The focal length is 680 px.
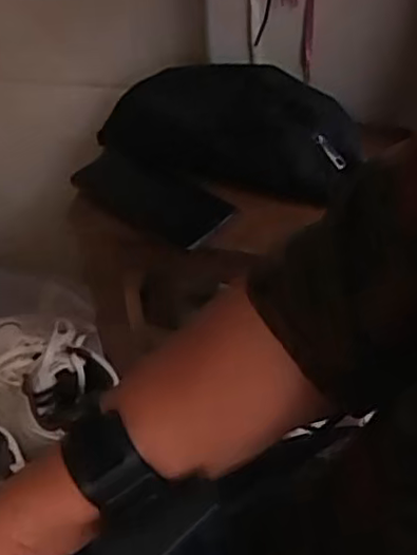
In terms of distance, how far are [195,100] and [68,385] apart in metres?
0.347

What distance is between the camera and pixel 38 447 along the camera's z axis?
73.0 centimetres

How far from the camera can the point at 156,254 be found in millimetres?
647

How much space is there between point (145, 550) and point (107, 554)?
0.062ft

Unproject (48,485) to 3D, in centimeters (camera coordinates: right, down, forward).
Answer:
(-8.4, 10.8, 36.0)

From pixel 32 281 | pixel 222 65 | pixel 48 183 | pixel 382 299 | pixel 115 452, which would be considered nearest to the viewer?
pixel 382 299

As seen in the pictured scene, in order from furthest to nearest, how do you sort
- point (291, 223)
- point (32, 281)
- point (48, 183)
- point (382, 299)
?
point (32, 281) > point (48, 183) > point (291, 223) > point (382, 299)

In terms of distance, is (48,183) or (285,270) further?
(48,183)

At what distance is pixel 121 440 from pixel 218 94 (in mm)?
430

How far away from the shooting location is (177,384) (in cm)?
37.0

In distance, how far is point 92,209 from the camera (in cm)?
66.6

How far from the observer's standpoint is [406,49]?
709 mm

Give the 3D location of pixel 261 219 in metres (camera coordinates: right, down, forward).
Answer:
(0.050, -0.055, 0.638)

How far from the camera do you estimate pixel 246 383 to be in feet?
1.192

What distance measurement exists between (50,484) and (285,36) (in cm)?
52.3

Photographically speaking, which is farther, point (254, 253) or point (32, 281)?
point (32, 281)

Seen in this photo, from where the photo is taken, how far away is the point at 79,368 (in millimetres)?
775

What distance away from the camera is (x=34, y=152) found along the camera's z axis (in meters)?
1.011

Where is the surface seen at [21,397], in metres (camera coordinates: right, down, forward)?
(-0.199, 0.127, 0.732)

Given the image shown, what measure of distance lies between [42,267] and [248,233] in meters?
0.639

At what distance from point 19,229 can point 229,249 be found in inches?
23.27

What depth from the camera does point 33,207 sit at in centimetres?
109.2

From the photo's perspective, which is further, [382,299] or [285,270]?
[285,270]
